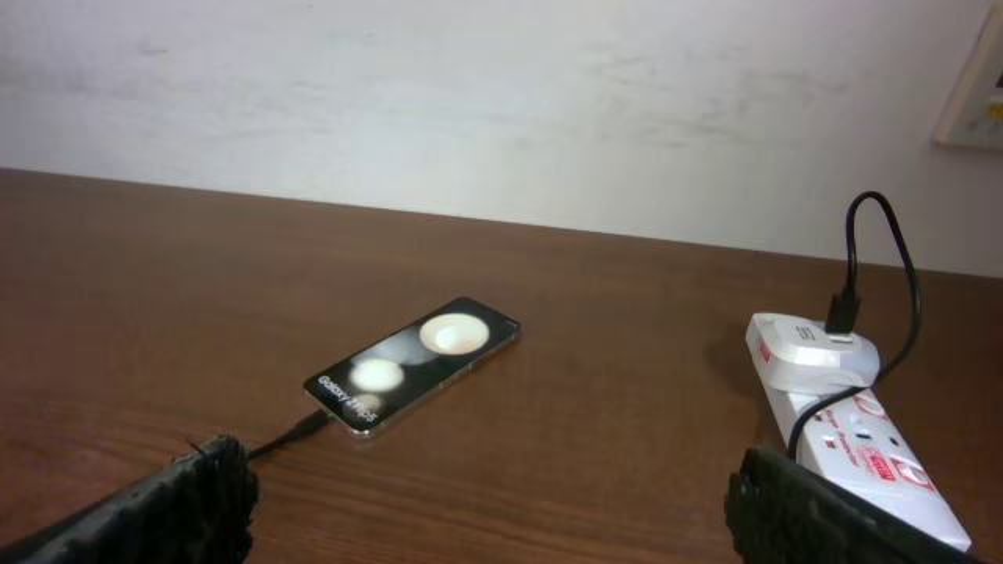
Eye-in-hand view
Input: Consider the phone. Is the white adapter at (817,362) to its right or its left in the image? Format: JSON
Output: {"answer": "right"}
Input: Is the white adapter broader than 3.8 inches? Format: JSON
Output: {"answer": false}
